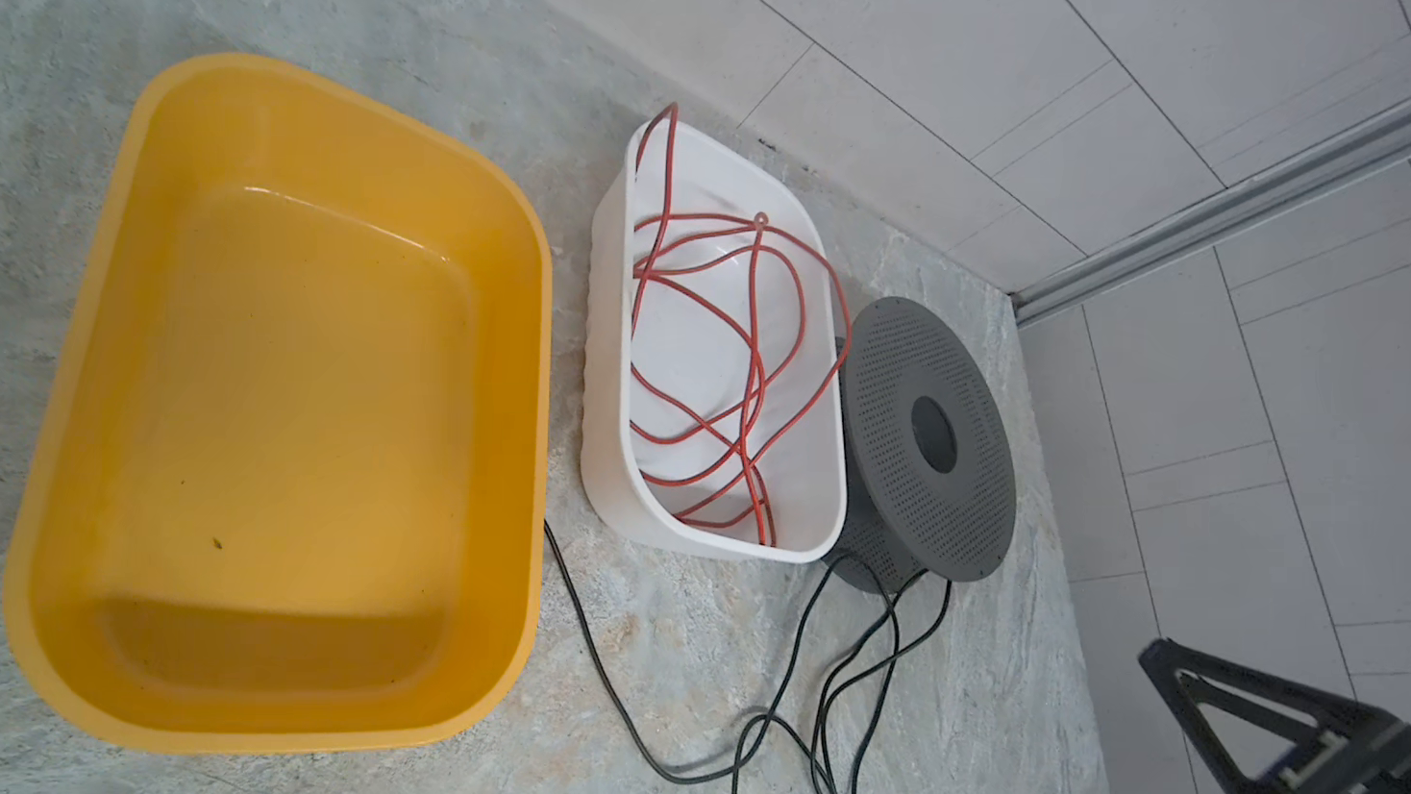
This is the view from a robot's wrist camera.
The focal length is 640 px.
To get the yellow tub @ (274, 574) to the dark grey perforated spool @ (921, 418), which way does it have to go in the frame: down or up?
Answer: up
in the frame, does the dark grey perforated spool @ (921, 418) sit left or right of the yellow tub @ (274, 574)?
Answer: right
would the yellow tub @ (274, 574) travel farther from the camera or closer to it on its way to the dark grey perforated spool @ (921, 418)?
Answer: farther
